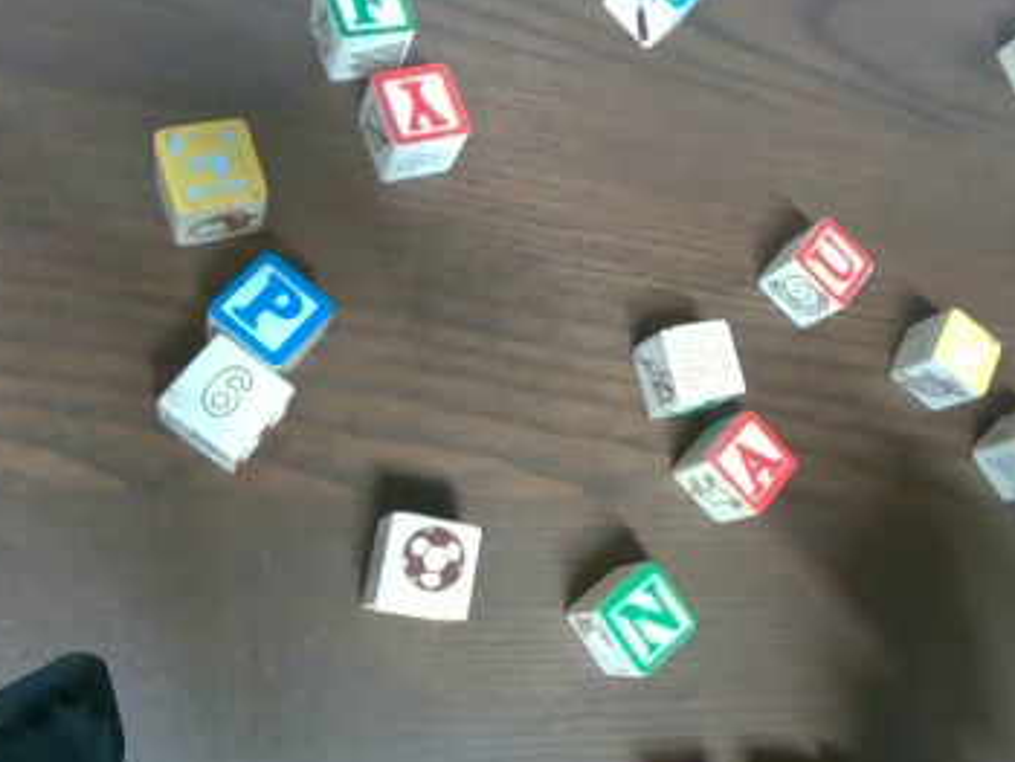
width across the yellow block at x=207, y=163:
3.0 centimetres
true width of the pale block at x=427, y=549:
3.4 centimetres
